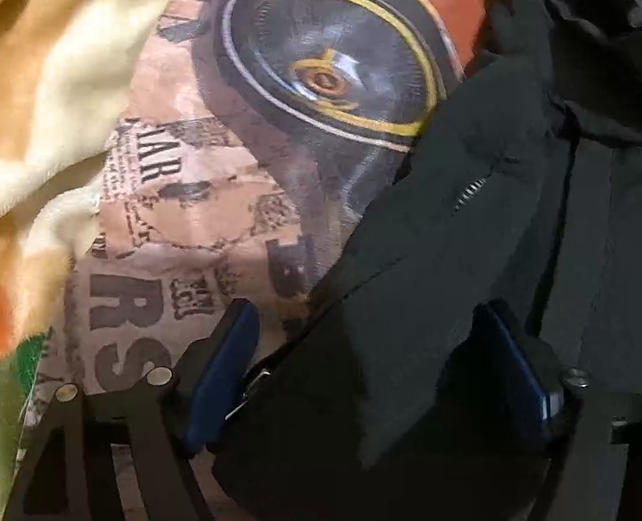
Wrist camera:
> Which has more distance from the camera: the spot at (540,370) or the spot at (633,206)?
the spot at (633,206)
> Which has more distance from the camera: the spot at (410,296) or the spot at (372,28)?
the spot at (372,28)
> What's the depth to the spot at (332,183)?
about 117 mm
> Find the depth of the spot at (531,320).
about 102 mm
